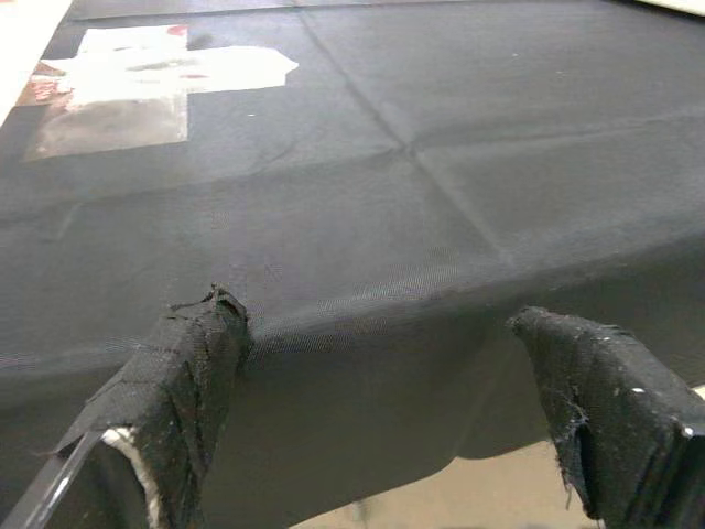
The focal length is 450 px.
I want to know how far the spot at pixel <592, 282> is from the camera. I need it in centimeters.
14 cm.

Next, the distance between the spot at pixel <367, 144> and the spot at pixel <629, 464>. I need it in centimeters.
15 cm.

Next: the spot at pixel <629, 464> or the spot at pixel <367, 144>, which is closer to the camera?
The spot at pixel <629, 464>.

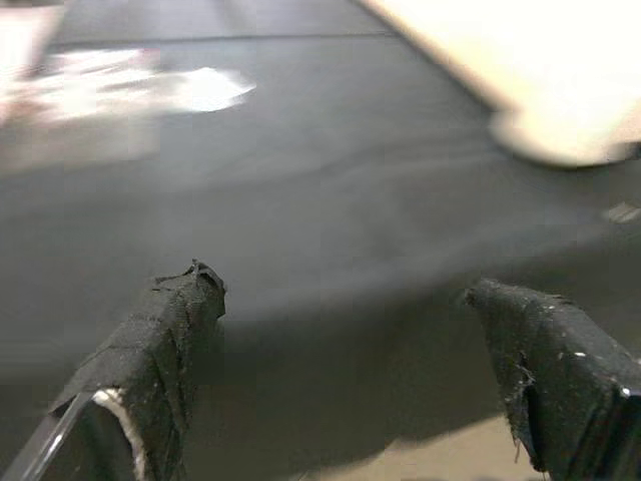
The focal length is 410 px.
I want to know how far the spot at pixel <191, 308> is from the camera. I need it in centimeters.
8 cm.

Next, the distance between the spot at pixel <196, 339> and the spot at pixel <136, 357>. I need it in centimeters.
2 cm.

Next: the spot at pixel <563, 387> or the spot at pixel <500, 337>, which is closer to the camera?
The spot at pixel <563, 387>.

